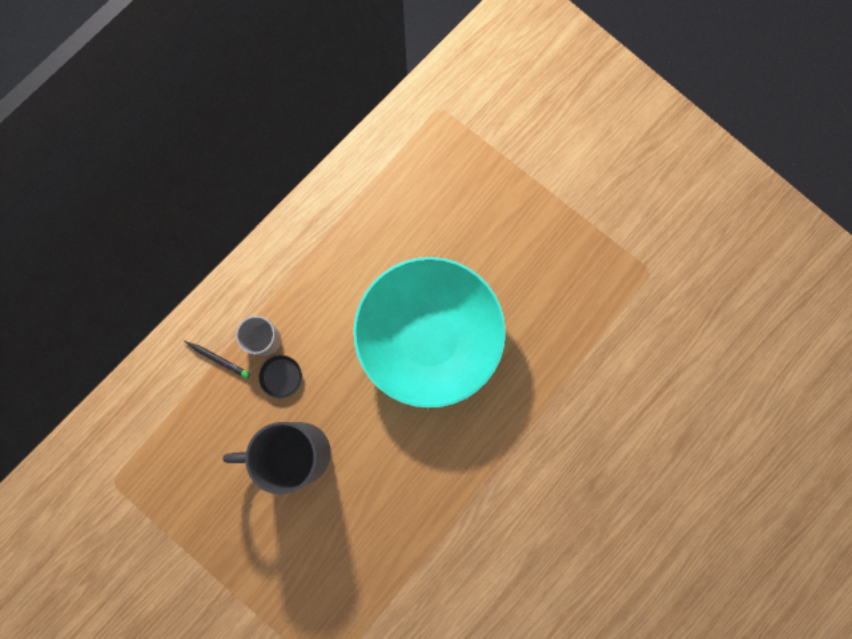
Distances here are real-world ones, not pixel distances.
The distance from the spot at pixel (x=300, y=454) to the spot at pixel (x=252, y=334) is 16.0 cm.
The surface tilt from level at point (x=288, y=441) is 0°.
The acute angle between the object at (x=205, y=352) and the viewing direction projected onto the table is 61°.
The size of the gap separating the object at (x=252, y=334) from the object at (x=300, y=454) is 8.7 cm.
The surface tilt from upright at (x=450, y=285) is 40°.
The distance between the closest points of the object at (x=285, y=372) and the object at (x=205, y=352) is 1.3 cm.
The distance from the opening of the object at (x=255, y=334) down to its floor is 4.5 cm.
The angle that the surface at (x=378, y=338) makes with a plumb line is 44°.
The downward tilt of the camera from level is 81°.
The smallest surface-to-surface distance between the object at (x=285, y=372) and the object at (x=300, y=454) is 3.2 cm.
